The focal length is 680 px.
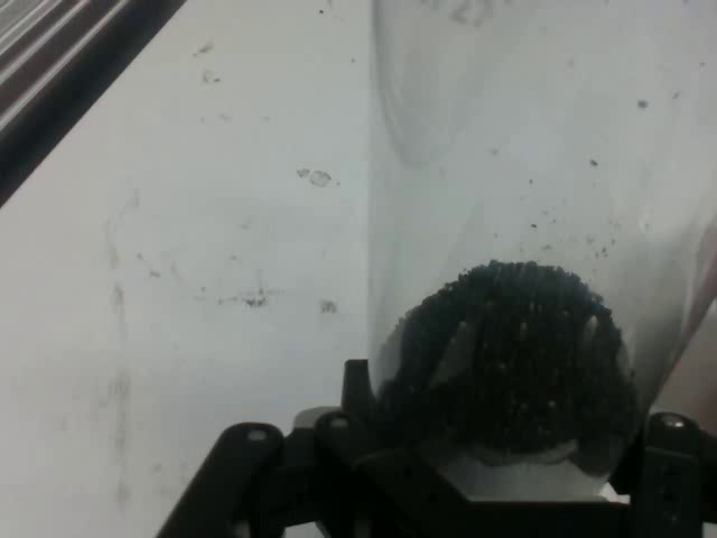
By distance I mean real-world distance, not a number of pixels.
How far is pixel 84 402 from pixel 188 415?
0.044 m

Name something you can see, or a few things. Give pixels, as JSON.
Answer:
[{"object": "jar", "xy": [527, 201]}]

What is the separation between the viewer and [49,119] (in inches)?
20.49

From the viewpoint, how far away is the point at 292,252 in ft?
1.136

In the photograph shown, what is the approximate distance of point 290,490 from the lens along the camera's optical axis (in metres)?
0.127

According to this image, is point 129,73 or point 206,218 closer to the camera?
point 206,218

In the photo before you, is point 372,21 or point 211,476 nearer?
point 211,476

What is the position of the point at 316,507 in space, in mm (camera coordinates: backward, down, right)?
(-131, 46, -8)

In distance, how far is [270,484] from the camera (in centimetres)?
12.3

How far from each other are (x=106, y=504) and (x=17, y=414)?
0.060 meters

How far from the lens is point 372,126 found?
0.422m

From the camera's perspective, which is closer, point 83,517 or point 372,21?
point 83,517

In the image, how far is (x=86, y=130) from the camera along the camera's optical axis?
40.9 centimetres

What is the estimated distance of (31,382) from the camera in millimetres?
292

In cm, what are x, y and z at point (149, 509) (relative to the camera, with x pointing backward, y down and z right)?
(-25.6, 9.0, -7.8)

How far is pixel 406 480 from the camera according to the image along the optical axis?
0.350ft

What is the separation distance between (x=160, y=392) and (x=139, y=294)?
58 millimetres

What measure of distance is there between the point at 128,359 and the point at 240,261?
0.239 feet
